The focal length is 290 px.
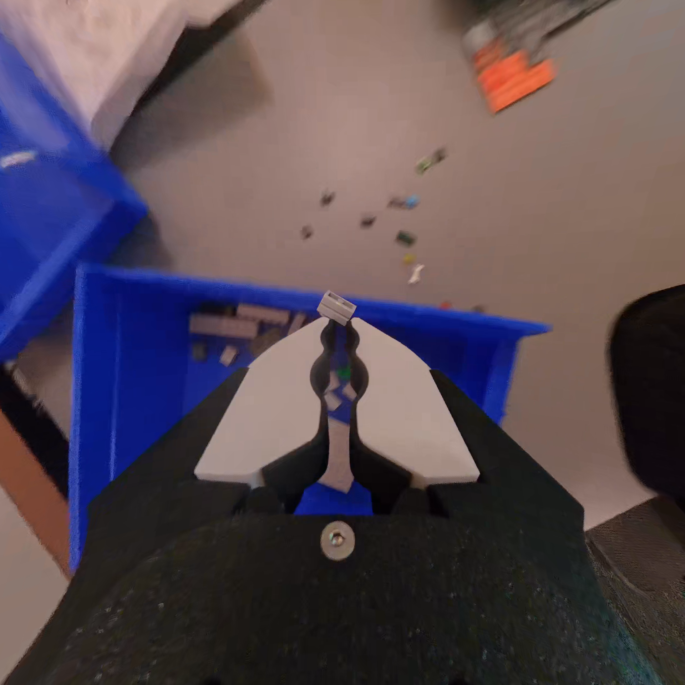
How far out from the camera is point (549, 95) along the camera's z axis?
0.238 metres

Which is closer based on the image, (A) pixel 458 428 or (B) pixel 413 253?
(A) pixel 458 428

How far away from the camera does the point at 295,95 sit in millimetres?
254

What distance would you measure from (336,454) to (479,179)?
28.0 centimetres

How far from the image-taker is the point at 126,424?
223 millimetres

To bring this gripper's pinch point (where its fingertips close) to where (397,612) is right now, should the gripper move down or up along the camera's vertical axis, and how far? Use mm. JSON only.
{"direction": "down", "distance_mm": 48}

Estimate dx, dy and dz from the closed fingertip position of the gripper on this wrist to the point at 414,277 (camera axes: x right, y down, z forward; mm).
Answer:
(66, -50, 117)

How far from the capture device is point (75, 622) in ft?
0.139

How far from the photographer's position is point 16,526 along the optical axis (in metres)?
0.251

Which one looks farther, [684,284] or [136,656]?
[684,284]

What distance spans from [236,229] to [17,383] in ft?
0.941

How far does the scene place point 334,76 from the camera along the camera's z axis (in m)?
0.250

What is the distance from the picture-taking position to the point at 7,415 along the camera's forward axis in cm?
28.5

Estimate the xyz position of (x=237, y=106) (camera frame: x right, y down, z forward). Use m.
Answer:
(-0.095, -0.213, 0.259)

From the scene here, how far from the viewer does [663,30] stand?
0.226m

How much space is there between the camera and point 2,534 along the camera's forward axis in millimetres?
253

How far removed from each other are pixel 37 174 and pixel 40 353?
0.176 metres

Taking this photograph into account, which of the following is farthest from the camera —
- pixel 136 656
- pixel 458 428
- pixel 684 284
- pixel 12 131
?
pixel 12 131

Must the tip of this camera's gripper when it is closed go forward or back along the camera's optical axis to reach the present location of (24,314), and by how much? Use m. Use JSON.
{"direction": "forward", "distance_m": 0.094}

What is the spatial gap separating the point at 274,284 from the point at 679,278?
1.158 ft

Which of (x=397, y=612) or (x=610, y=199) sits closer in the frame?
(x=397, y=612)

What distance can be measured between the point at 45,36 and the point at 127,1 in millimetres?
80

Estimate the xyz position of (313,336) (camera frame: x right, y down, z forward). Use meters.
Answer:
(-0.011, -0.002, 0.110)

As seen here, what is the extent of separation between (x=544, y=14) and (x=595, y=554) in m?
0.528

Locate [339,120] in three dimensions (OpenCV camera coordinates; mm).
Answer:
(-3, -196, 253)

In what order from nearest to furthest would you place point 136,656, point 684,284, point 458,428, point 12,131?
point 136,656 < point 458,428 < point 684,284 < point 12,131

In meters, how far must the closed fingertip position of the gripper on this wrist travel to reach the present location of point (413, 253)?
0.152
